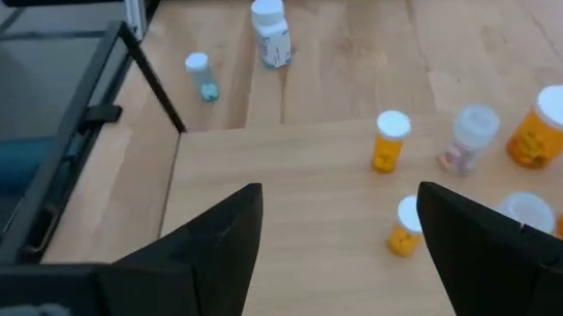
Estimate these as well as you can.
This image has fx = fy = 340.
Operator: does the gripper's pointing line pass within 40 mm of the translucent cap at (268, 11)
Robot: nope
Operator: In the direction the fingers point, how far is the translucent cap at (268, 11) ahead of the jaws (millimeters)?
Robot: Depth-wise, along the approach, the translucent cap at (268, 11) lies in front of the fingers by 339 mm.
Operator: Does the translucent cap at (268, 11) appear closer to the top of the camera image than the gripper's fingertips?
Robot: Yep.
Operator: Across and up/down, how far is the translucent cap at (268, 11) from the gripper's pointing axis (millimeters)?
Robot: To center the translucent cap at (268, 11) on the tool axis, the gripper moves 60 mm to the left and 58 mm up.
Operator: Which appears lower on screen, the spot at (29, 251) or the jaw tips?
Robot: The spot at (29, 251) is lower in the photo.
